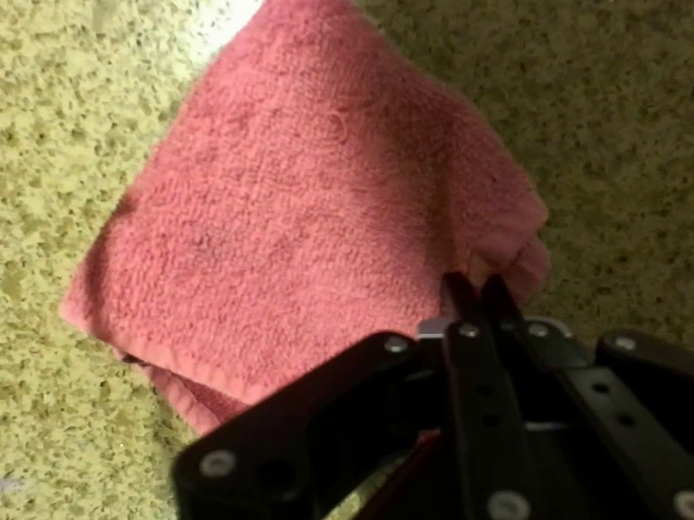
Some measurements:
**Question:** When you look at this picture and think about how far things are from the camera, which would you say is nearer, the surface at (476, 438) or the surface at (134, 163)?
**Answer:** surface at (476, 438)

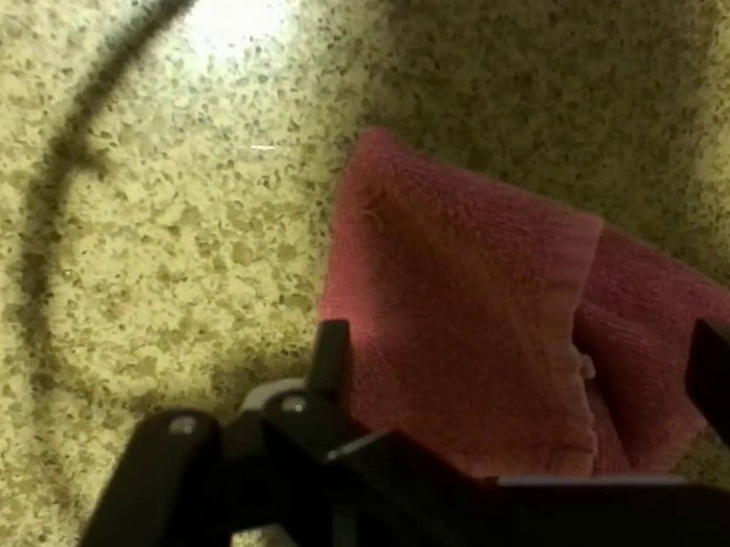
**Question:** When you look at this picture and think about how far things are from the camera, which would you say is nearer, the surface at (37, 456) or the surface at (331, 449)?
**Answer:** surface at (331, 449)

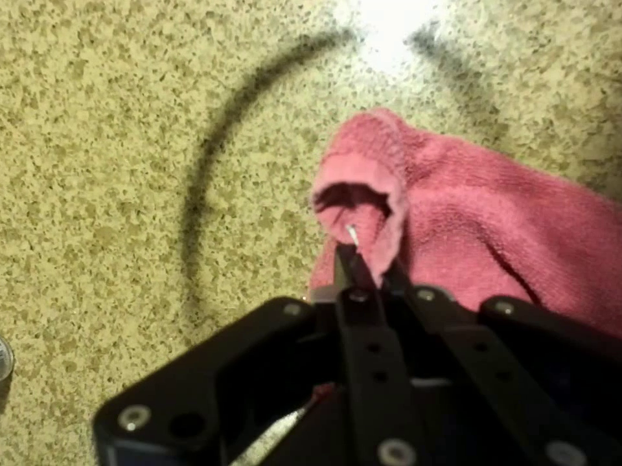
**Question:** When you look at this picture and think about how far things are from the camera, which would you say is nearer, the surface at (149, 365) or the surface at (518, 119)?
**Answer:** surface at (518, 119)

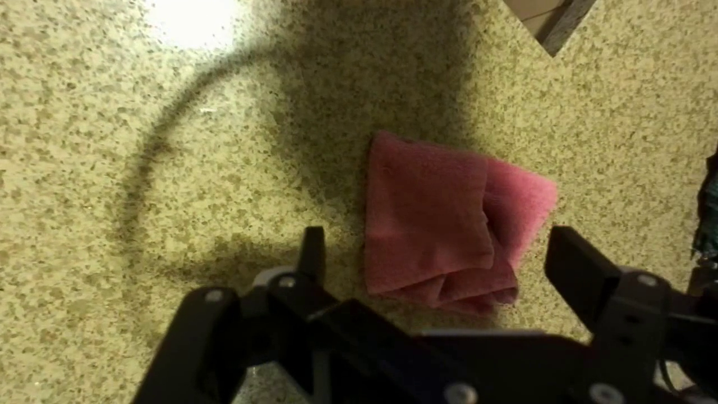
**Question:** When you look at this picture and think about how far things are from the camera, which would you say is nearer, the surface at (194, 272) or the surface at (431, 306)?
**Answer:** surface at (194, 272)

